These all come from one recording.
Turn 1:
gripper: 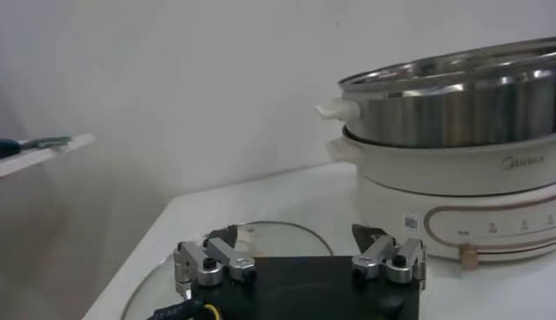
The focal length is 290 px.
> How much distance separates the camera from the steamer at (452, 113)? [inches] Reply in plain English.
The depth is 10.8 inches.
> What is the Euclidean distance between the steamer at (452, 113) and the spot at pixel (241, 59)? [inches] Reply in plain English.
They're about 19.5 inches apart.
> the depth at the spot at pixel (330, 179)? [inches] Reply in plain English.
Roughly 25.5 inches.
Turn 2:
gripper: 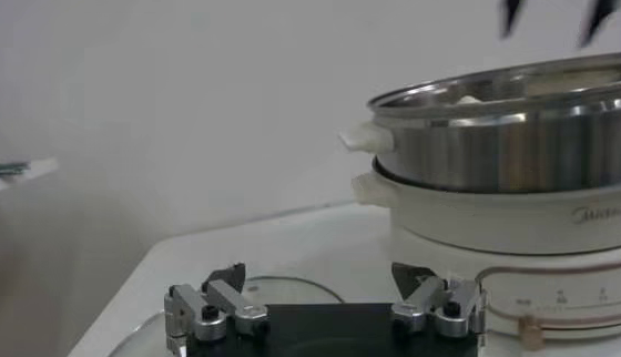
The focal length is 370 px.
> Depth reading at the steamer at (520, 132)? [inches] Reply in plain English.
10.7 inches, roughly.
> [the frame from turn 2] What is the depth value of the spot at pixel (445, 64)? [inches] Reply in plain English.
Looks like 26.5 inches.
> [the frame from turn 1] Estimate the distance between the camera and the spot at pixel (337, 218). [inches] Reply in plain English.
About 19.2 inches.
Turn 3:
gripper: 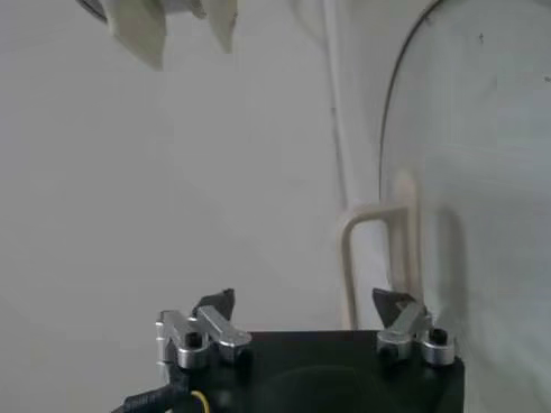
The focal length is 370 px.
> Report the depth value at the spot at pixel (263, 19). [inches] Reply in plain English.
The depth is 22.1 inches.
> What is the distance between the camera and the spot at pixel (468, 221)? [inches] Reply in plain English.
Maybe 7.8 inches.
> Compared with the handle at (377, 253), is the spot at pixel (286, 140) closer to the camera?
No
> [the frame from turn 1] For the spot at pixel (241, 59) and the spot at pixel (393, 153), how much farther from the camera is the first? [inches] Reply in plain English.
Around 12.9 inches, I think.
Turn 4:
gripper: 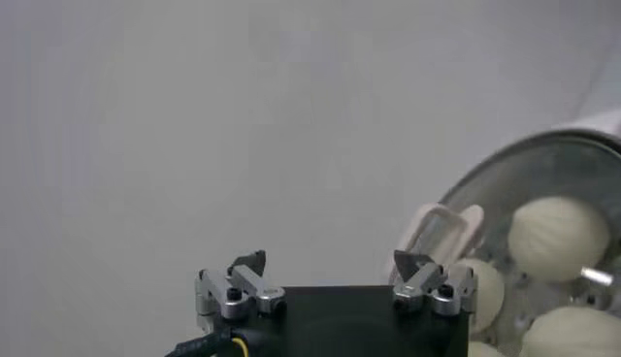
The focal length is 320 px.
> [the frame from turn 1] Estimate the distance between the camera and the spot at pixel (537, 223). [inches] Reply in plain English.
Depth: 11.7 inches.
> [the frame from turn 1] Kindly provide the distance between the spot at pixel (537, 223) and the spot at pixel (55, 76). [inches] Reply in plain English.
About 35.9 inches, straight-line.
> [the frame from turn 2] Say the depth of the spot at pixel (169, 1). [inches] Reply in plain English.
It's about 24.5 inches away.
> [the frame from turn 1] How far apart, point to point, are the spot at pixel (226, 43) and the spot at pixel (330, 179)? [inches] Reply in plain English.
It comes to 15.3 inches.
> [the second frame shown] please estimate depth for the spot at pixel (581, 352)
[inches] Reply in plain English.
The camera is 12.3 inches from the spot at pixel (581, 352).
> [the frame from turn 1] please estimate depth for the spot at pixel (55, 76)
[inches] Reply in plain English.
Its depth is about 25.9 inches.
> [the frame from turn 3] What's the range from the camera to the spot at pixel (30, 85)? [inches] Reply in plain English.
The spot at pixel (30, 85) sits about 22.3 inches away.
